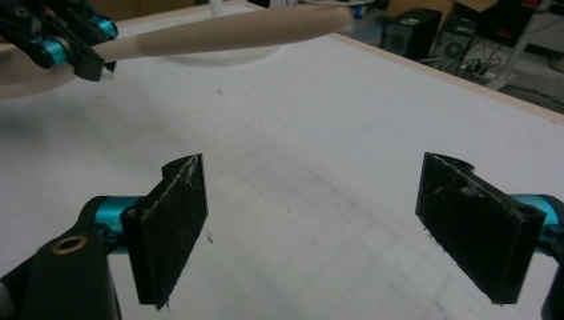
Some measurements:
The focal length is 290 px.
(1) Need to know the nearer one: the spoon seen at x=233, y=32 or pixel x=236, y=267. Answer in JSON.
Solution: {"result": "spoon seen at x=233, y=32"}
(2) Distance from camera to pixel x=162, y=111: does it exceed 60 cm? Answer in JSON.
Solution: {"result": false}
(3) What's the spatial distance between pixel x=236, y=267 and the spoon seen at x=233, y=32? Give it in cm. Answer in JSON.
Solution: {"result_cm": 13.9}
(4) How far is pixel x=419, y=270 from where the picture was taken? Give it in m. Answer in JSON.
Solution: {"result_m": 0.189}
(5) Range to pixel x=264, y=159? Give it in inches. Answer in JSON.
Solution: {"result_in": 10.4}
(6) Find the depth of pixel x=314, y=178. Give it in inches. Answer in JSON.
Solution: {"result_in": 9.7}
